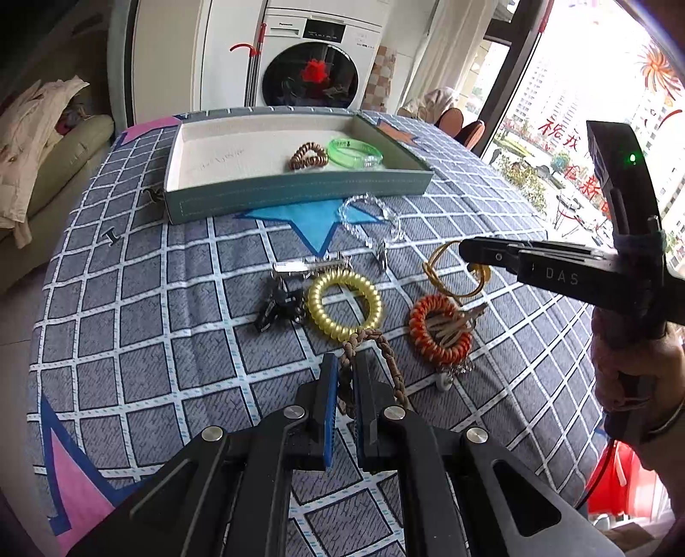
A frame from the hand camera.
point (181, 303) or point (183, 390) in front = Point (183, 390)
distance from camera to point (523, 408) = 16.2cm
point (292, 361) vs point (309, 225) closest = Point (292, 361)
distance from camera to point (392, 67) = 107.5cm
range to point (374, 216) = 25.5cm
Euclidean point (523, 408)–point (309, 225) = 23.9cm
